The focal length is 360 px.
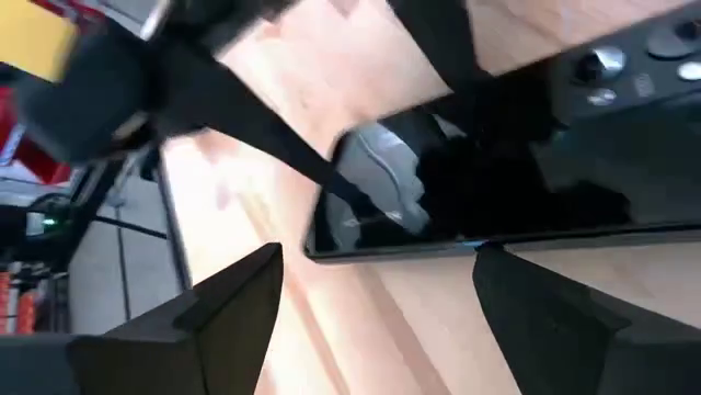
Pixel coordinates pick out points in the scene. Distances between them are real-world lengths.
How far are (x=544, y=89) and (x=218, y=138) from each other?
0.245 meters

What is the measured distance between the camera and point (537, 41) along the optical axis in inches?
5.72

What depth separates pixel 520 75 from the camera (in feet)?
0.442

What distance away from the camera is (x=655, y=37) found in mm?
111

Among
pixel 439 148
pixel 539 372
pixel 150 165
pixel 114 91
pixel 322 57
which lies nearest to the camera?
pixel 539 372

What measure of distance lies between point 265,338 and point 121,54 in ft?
0.296

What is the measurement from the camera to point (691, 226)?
95 millimetres

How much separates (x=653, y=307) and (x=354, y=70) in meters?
0.176

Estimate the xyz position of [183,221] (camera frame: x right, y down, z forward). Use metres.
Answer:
(-0.140, 0.019, 0.296)

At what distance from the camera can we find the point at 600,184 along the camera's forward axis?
11.0cm

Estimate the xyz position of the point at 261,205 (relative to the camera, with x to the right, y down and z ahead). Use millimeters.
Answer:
(-59, 5, 236)

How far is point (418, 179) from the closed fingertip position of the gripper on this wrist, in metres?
0.054

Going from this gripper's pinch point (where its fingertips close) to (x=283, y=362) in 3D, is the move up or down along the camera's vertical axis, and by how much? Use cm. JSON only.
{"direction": "down", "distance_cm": 6.9}

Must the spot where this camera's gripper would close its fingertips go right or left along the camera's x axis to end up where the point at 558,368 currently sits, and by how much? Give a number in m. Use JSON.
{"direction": "right", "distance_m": 0.031}

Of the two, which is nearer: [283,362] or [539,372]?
[539,372]

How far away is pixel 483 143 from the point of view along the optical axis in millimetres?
138

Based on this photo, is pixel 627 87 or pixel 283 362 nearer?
pixel 627 87

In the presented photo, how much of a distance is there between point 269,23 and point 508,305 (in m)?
0.280

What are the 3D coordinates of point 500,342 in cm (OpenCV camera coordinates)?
(3.9, 3.7, 9.0)

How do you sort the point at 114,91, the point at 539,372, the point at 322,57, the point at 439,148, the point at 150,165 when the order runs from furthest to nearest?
the point at 150,165, the point at 322,57, the point at 439,148, the point at 114,91, the point at 539,372

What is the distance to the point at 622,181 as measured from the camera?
0.107 metres

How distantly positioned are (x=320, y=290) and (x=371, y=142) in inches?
3.17

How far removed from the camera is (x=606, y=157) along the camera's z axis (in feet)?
0.364

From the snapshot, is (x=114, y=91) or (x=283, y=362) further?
(x=283, y=362)

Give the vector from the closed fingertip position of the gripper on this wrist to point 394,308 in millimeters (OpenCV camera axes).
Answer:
(9, 30, 45)

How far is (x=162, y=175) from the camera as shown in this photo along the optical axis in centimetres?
34.4
